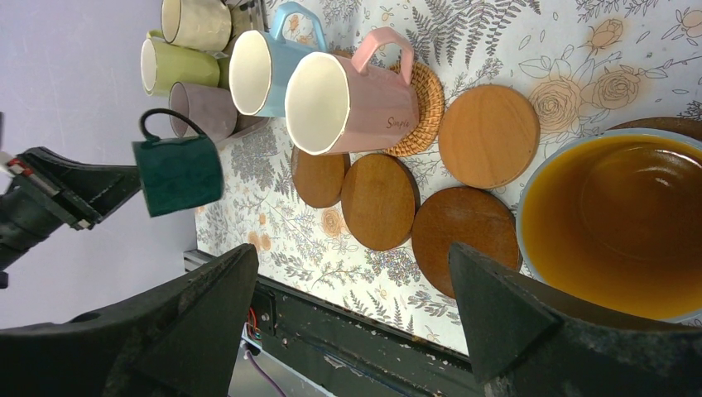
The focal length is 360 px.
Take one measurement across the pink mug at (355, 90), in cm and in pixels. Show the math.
Real size ≈ 11.3 cm
Endpoints: (286, 96), (410, 86)
Size in pixels = √((410 - 286)² + (96 - 86)²) = 124 px
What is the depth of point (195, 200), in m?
0.410
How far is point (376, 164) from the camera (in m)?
0.399
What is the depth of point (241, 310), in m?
0.127
